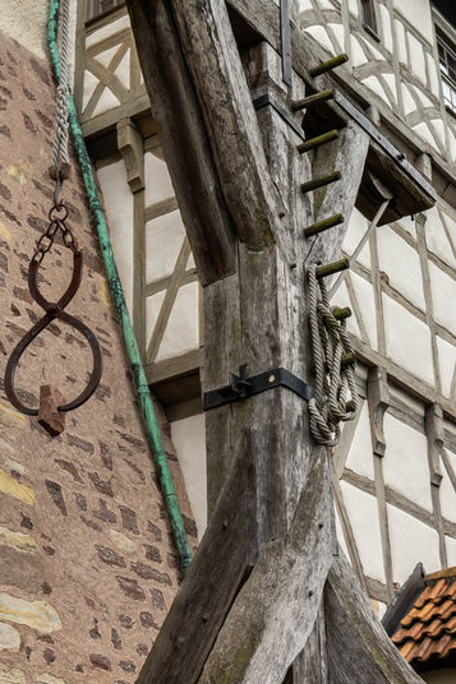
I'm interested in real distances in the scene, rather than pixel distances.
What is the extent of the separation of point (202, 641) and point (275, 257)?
1.47 m

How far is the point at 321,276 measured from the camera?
201 inches

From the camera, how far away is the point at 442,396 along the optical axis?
1066cm

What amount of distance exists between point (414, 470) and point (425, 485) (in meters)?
0.17

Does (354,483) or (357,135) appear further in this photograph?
(354,483)

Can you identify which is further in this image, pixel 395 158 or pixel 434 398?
pixel 434 398

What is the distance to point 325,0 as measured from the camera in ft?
34.9

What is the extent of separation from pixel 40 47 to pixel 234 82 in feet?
17.6

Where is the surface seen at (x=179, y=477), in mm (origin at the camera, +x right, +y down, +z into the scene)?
(-326, 908, 8795)

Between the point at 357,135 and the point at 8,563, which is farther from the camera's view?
the point at 8,563

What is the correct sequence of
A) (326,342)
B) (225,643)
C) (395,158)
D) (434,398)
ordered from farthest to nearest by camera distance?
(434,398), (395,158), (326,342), (225,643)

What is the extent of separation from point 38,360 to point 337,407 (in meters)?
3.61

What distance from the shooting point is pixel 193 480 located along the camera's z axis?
28.8ft

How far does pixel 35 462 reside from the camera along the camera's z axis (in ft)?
24.9

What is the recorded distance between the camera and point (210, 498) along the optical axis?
4641 mm

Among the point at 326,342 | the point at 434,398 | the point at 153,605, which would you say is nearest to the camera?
the point at 326,342

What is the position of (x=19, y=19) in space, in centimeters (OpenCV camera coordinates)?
(-159, -247, 994)

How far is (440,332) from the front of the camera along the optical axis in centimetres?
1102

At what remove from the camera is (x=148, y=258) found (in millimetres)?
9359

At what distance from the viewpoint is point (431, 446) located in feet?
33.8

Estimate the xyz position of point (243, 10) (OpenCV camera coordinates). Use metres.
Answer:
(0.06, -1.34, 5.28)

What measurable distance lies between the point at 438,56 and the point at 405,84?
1.15 metres

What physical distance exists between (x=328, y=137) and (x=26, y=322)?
3.29 meters
